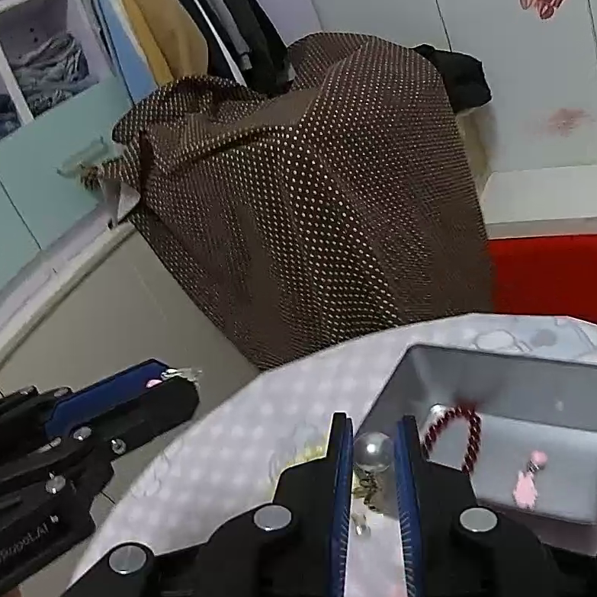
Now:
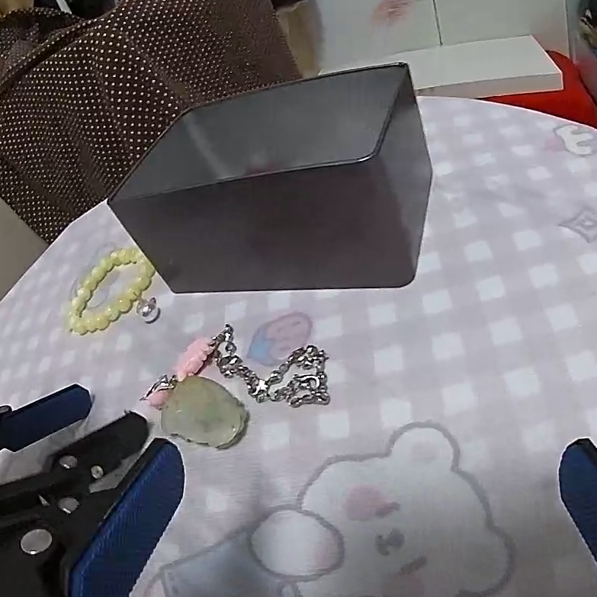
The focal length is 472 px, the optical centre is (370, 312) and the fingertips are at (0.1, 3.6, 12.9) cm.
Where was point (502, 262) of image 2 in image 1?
out of view
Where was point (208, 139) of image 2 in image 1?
[431, 370]
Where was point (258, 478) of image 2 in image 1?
out of view
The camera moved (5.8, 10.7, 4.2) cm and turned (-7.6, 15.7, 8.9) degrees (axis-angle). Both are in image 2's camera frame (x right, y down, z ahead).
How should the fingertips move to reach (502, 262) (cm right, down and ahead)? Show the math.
Same point in image 1: out of view, so can't triangulate
Depth by eye ≈ 20.5 cm
Right of the camera ≈ 5.9 cm
Down from the camera ≈ -2.2 cm
From the fingertips = (right, down, depth) − fingertips = (5.9, -2.2, 20.5) − (0.1, 3.6, 12.9) = (5.8, -5.8, 7.6) cm
Between the fingers? no
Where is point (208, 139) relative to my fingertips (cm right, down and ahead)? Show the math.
Same point in image 1: (431, 370)
Lens distortion: too large to triangulate
Depth by eye ≈ 26.9 cm
Right of the camera ≈ -10.2 cm
Down from the camera ≈ -10.8 cm
From the fingertips = (right, down, depth) − fingertips = (-10.2, -10.8, 26.9) − (0.1, 3.6, 12.9) = (-10.3, -14.4, 14.0) cm
Between the fingers? no
